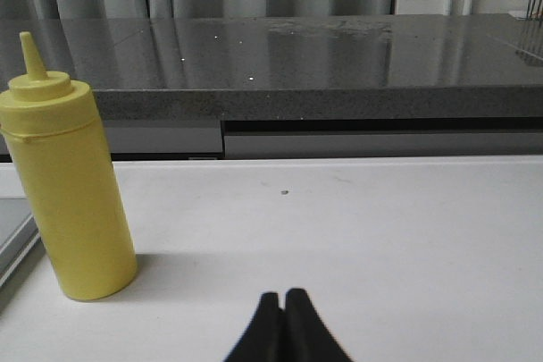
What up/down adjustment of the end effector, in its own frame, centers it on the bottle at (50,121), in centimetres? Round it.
up by 2 centimetres
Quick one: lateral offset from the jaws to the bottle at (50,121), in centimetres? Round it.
left by 15 centimetres
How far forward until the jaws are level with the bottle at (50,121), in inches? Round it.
~7 inches
